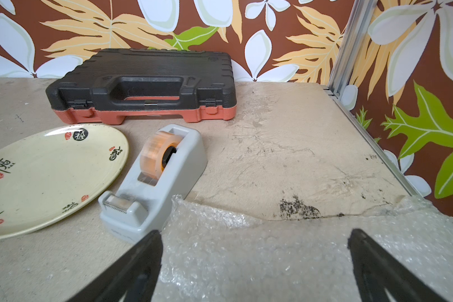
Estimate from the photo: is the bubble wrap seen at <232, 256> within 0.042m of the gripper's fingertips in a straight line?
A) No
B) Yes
A)
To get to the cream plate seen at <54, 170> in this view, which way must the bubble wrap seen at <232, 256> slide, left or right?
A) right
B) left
B)
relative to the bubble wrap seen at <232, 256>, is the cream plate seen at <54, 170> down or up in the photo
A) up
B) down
A)
